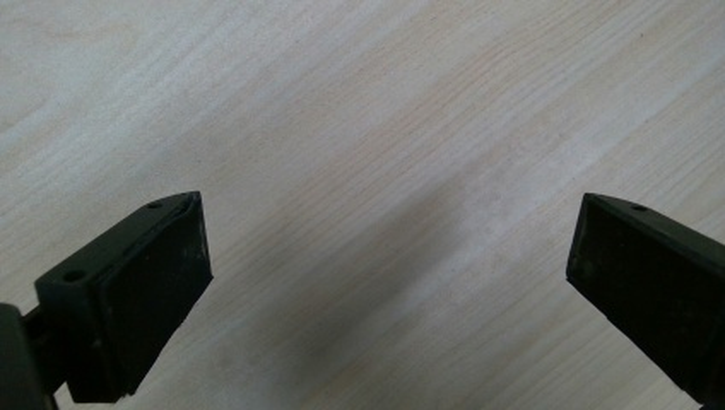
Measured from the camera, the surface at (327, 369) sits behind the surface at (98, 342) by 7.0 centimetres.
